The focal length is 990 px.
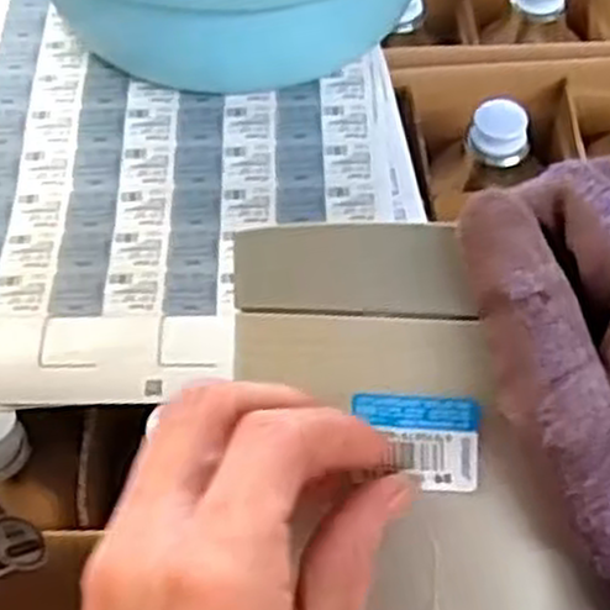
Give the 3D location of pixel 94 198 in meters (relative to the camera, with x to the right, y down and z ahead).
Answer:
(-0.150, -0.076, 0.699)

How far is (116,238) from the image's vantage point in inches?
26.59

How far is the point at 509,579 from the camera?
0.28 m

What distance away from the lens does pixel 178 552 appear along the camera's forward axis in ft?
0.70

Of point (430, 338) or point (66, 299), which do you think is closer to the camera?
point (430, 338)

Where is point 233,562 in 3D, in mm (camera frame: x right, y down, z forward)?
(-15, 53, 209)

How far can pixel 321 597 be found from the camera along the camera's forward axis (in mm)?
245

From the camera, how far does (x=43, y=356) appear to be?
614 millimetres

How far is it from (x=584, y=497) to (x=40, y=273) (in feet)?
1.58

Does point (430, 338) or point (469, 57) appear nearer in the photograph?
point (430, 338)

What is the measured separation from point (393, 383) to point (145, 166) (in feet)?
1.54

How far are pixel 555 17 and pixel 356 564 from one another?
67.0 centimetres

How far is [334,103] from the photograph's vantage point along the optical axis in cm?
74.0

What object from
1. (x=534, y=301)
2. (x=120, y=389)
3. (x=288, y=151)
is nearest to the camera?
(x=534, y=301)

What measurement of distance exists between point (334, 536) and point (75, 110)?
55.4 centimetres

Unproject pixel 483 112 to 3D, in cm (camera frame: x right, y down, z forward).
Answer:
(13.1, -14.1, 72.0)

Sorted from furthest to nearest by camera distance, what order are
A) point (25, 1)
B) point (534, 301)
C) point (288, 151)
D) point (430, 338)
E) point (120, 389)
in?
point (25, 1)
point (288, 151)
point (120, 389)
point (430, 338)
point (534, 301)

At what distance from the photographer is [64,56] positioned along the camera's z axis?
2.500 feet

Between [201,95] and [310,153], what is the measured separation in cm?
10.3

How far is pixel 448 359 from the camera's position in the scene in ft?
0.91

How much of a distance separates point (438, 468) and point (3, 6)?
0.68 m

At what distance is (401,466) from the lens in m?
0.28

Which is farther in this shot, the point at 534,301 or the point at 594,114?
the point at 594,114
